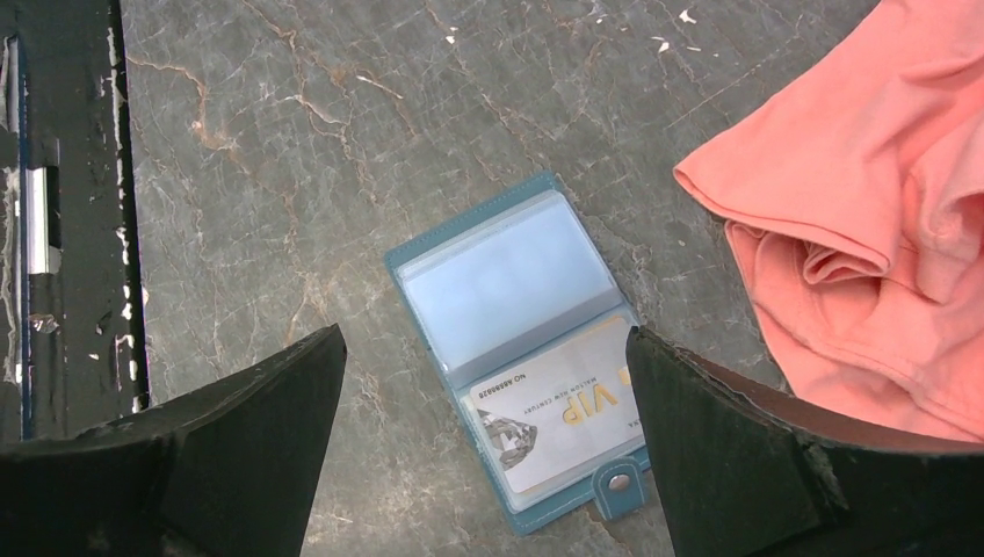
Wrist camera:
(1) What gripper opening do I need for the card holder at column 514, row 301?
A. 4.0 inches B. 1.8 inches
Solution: A.
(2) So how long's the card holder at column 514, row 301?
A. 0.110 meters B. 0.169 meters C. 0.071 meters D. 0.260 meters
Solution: B.
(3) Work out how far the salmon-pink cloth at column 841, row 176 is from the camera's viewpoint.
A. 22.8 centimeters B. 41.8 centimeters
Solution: A.
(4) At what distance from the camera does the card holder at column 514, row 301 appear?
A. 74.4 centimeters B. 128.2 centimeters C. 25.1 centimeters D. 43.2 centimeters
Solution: C.
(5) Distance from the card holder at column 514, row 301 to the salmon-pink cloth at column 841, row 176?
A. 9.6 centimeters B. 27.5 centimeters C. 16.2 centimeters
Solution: C.
